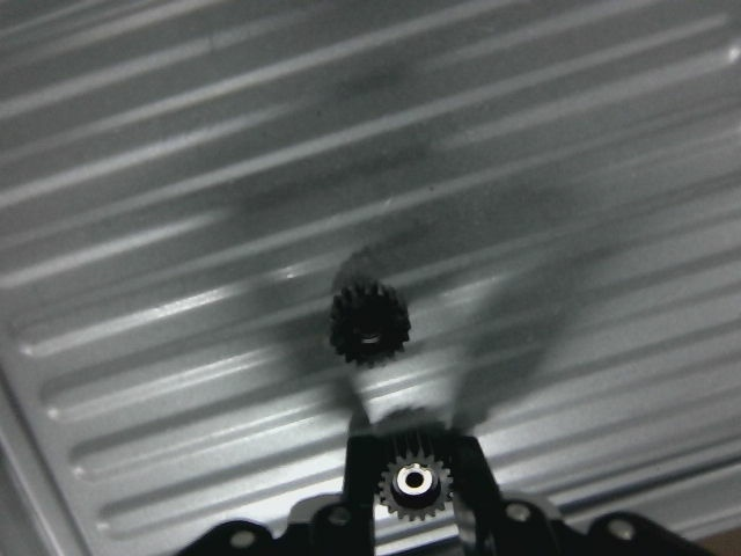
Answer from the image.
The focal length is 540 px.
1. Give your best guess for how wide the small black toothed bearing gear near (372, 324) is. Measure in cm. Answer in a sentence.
The span of the small black toothed bearing gear near (372, 324) from edge to edge is 2.1 cm.
